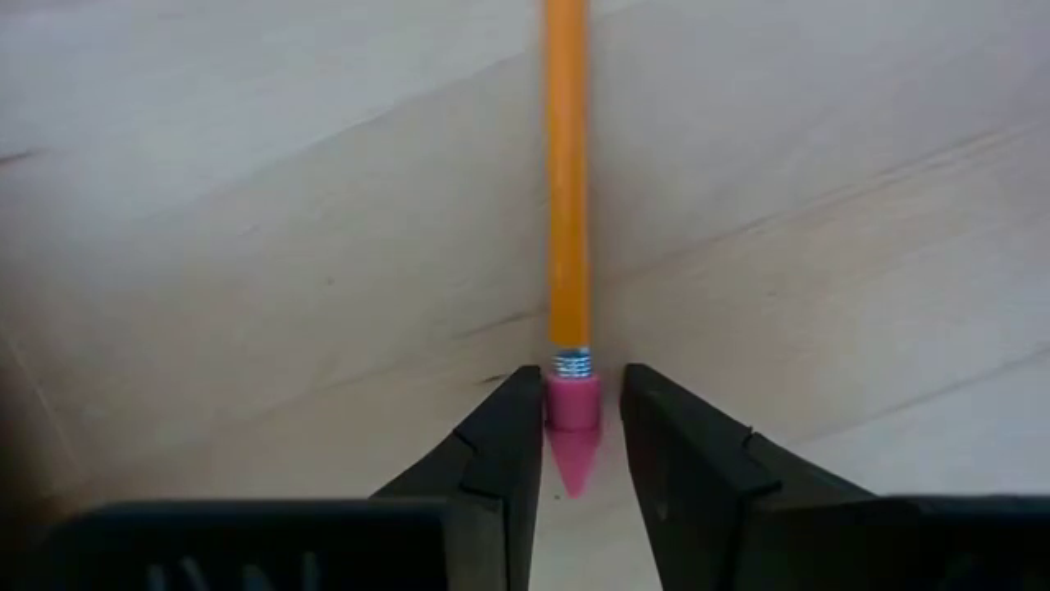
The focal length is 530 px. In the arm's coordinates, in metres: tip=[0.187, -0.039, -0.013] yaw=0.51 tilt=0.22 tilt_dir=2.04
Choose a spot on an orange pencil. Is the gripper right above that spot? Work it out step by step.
Orange pencil: at (575, 396)
Spot straight below the gripper: (578, 394)
Error right in the picture ≈ -0.001 m
Error up in the picture ≈ 0.002 m
Picture right, in the arm's axes = (cos(yaw), sin(yaw)) = (cos(0.51), sin(0.51)) = (0.873, 0.488)
Picture up, in the arm's axes = (-sin(yaw), cos(yaw)) = (-0.488, 0.873)
Move = error right × picture right + error up × picture up = -0.001 × (0.873, 0.488) + 0.002 × (-0.488, 0.873) = (-0.002, 0.001) m
Goal = tip + move = (0.187, -0.039) + (-0.002, 0.001) = (0.185, -0.038) m
Distance to move = √((-0.002)² + 0.001²) = 0.002 m
Lined up (within 0.02 m)? 0.002 < 0.02, so yes
